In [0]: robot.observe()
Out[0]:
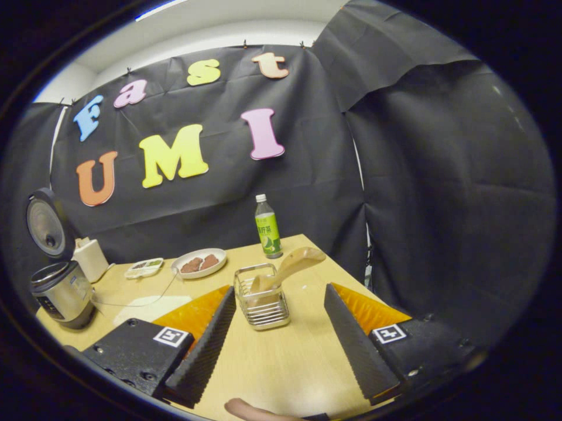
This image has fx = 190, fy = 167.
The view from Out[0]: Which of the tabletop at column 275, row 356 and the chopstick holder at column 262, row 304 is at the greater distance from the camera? chopstick holder
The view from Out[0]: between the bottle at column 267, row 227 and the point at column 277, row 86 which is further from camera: point at column 277, row 86
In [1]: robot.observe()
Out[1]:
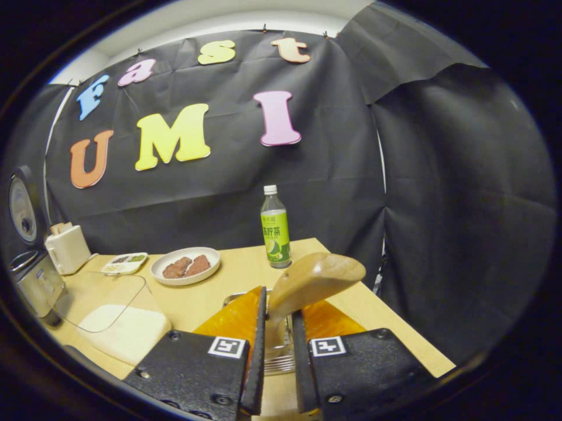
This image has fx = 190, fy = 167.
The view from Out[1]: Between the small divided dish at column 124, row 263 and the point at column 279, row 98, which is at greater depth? point at column 279, row 98
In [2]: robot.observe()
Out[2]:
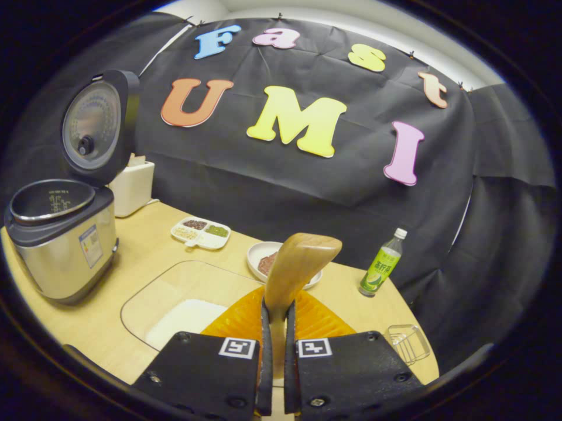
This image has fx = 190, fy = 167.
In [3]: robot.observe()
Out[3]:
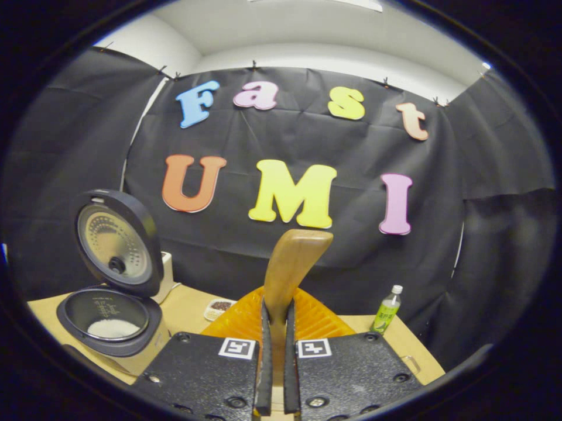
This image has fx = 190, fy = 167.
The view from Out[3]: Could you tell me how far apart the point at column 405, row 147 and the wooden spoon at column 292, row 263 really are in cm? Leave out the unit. 98.7
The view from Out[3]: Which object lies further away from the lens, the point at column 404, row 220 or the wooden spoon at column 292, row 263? point at column 404, row 220
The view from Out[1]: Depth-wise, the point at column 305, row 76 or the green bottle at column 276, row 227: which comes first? green bottle at column 276, row 227
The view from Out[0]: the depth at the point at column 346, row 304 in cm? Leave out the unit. 10.4
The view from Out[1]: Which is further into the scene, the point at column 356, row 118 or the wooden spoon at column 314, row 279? point at column 356, row 118
